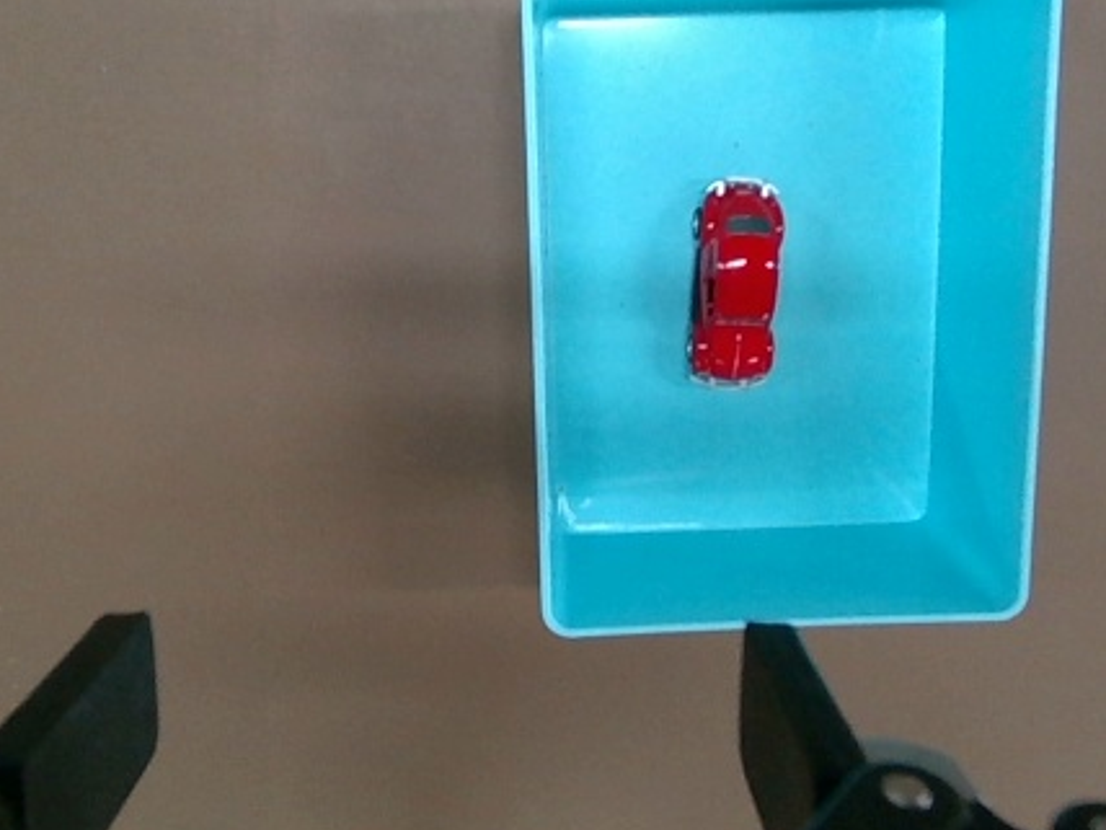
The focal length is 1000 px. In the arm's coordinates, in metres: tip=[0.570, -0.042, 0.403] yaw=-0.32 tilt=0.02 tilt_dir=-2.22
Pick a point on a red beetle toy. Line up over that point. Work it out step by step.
Red beetle toy: pixel (735, 285)
Where the gripper would land: (501, 293)
Error right in the image ≈ 0.121 m
Error up in the image ≈ 0.009 m
Image right, in the arm's axes = (cos(yaw), sin(yaw)) = (cos(-0.32), sin(-0.32)) = (0.949, -0.315)
Image up, in the arm's axes = (-sin(yaw), cos(yaw)) = (0.315, 0.949)
Move = error right × image right + error up × image up = 0.121 × (0.949, -0.315) + 0.009 × (0.315, 0.949) = (0.118, -0.030) m
Goal = tip + move = (0.570, -0.042) + (0.118, -0.030) = (0.688, -0.072) m
Distance to move = √(0.118² + (-0.030)²) = 0.122 m
Lined up to begin with (within 0.02 m)? 0.122 ≥ 0.02, so no
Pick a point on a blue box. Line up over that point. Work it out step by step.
Blue box: pixel (789, 577)
Where the gripper would land: (501, 293)
Error right in the image ≈ 0.151 m
Error up in the image ≈ -0.146 m
Image right, in the arm's axes = (cos(yaw), sin(yaw)) = (cos(-0.32), sin(-0.32)) = (0.949, -0.315)
Image up, in the arm's axes = (-sin(yaw), cos(yaw)) = (0.315, 0.949)
Move = error right × image right + error up × image up = 0.151 × (0.949, -0.315) + (-0.146) × (0.315, 0.949) = (0.097, -0.186) m
Goal = tip + move = (0.570, -0.042) + (0.097, -0.186) = (0.667, -0.228) m
Distance to move = √(0.097² + (-0.186)²) = 0.210 m
Lined up to begin with (within 0.02 m)? 0.210 ≥ 0.02, so no
